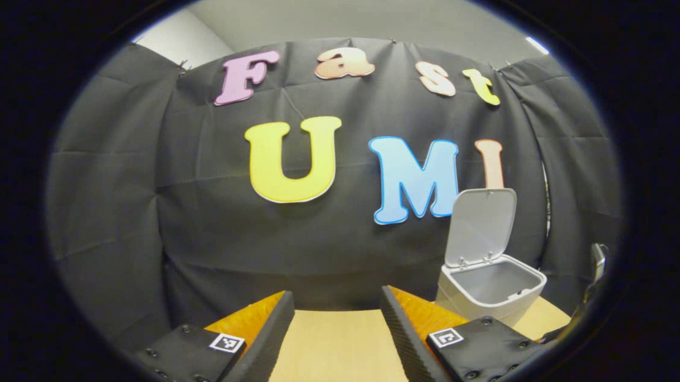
Estimate how far from the lens the spot at pixel (276, 275) is. Answer in mm.
About 500 mm

Estimate how far from the lens the spot at pixel (186, 111) is. Answer in mm.
About 530 mm

Estimate how far from the lens the spot at pixel (361, 264) is. Answer in mm.
About 500 mm

Estimate how far from the lens the spot at pixel (346, 316) is. Answer in mm.
About 421 mm

